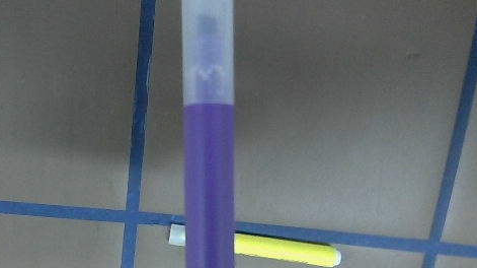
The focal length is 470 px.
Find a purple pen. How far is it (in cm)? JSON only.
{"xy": [208, 29], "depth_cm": 13.9}
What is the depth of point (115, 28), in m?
0.342
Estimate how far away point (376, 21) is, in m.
0.345
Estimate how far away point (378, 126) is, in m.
0.362
